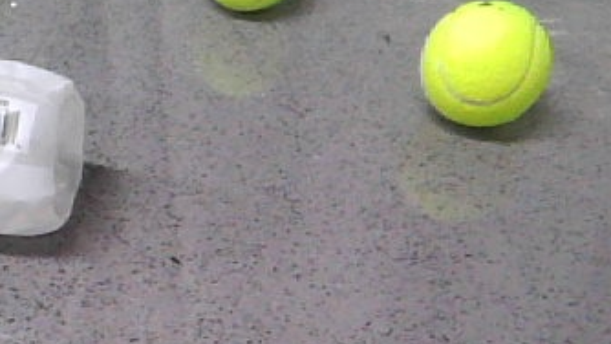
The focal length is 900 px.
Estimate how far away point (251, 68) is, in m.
0.540
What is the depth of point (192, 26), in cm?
57.8
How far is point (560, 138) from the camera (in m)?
0.498
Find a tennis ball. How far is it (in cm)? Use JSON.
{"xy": [485, 64], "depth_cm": 46.6}
